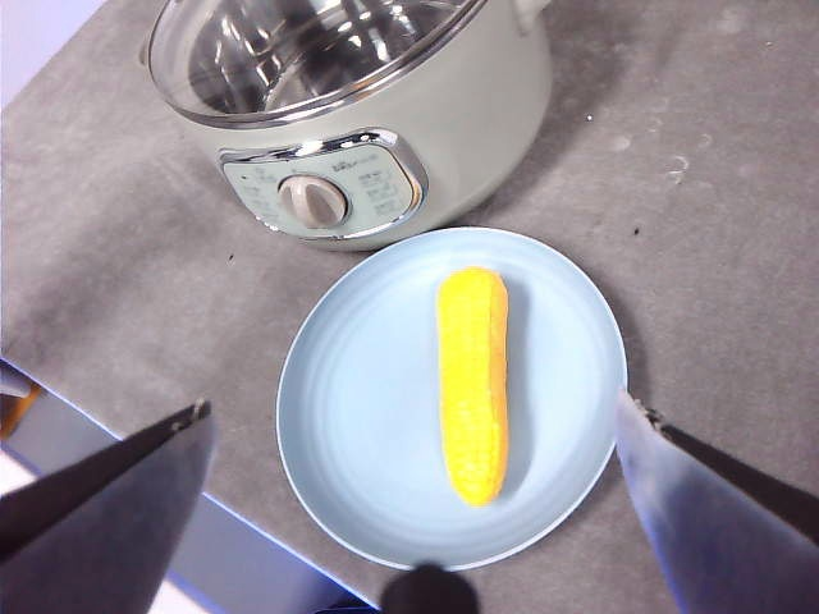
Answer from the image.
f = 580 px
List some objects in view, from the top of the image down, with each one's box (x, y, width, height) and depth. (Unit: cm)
white electric cooker: [147, 0, 405, 249]; 30.3 cm
light blue plate: [276, 228, 350, 341]; 34.6 cm
yellow corn cob: [438, 267, 70, 238]; 32.0 cm

